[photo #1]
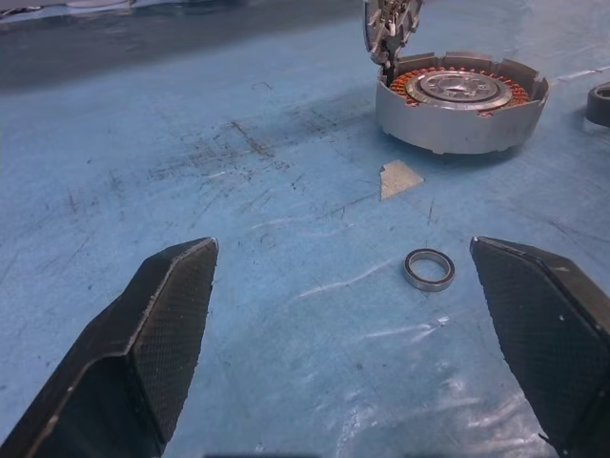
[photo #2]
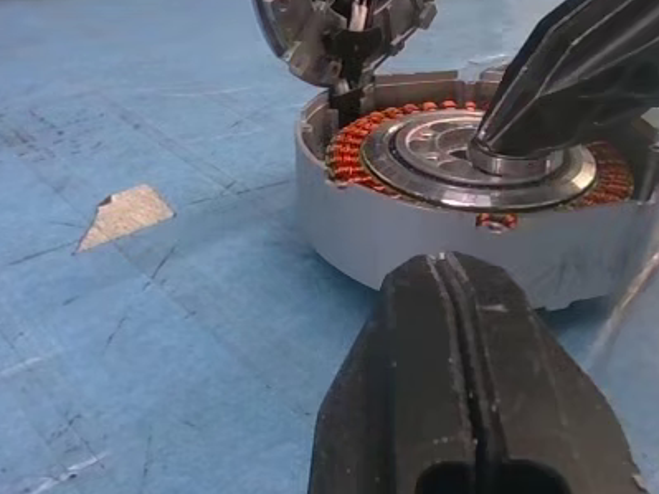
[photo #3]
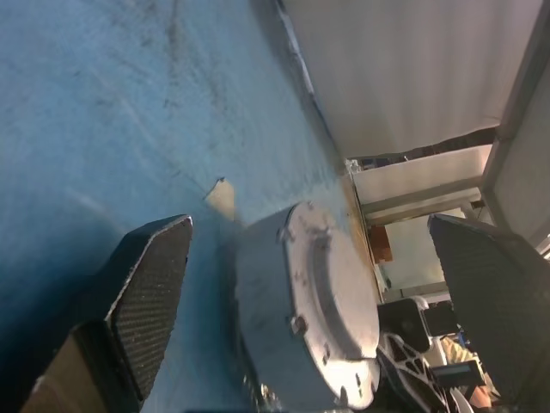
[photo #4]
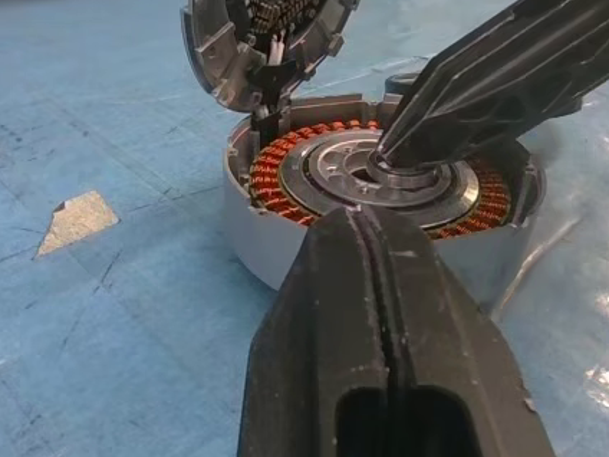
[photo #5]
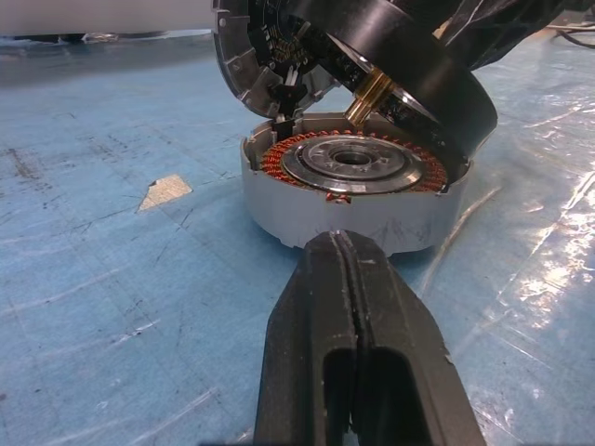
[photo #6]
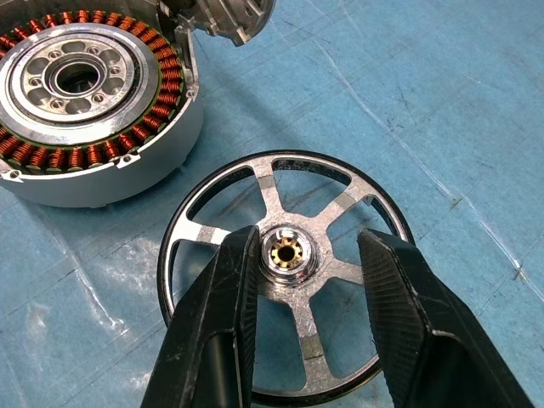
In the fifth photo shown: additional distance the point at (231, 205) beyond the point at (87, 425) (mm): 87
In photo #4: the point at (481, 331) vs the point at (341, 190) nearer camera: point at (481, 331)
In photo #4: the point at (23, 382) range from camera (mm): 136
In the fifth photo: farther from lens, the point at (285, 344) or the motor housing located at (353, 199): motor housing located at (353, 199)
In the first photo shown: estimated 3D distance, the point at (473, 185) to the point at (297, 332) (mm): 123
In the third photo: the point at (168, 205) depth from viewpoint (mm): 135
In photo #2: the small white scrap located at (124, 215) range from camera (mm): 192
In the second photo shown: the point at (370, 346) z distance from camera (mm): 77
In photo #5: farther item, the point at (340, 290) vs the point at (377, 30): point at (377, 30)
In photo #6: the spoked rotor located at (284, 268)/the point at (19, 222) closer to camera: spoked rotor located at (284, 268)
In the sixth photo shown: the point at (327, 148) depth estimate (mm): 151
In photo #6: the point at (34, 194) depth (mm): 113
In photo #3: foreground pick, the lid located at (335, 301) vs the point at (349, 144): lid located at (335, 301)
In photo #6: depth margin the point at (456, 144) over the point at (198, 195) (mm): 51
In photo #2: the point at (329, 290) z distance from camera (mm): 161
